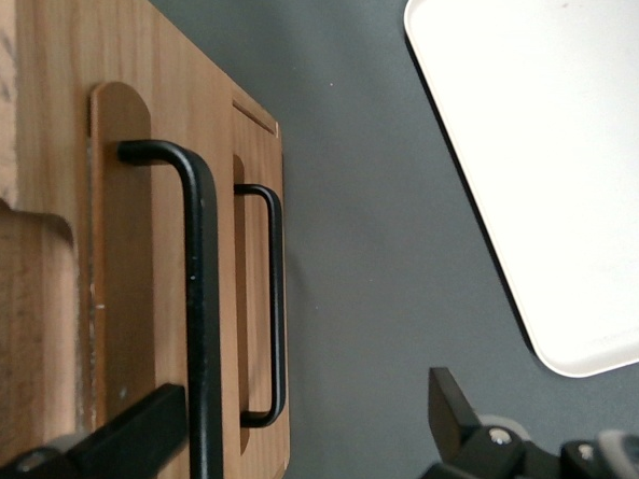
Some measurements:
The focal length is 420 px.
Q1. Checking: how far is the point at (264, 85) from my camera right now?
[A] 279mm [B] 415mm
A1. B

Q2. Give me the range from the camera to the point at (364, 240).
[A] 106mm [B] 257mm [C] 165mm [D] 400mm
A2. D

Q3. In this picture, how far from the camera is the point at (587, 83)?
[A] 592mm [B] 355mm
A3. B

Q4. Distance, the point at (511, 371) to the point at (587, 83)?
[A] 267mm [B] 575mm
A4. A

Q5. what is distance of the point at (363, 365) to the camera
[A] 202mm [B] 50mm [C] 101mm [D] 403mm
A5. D

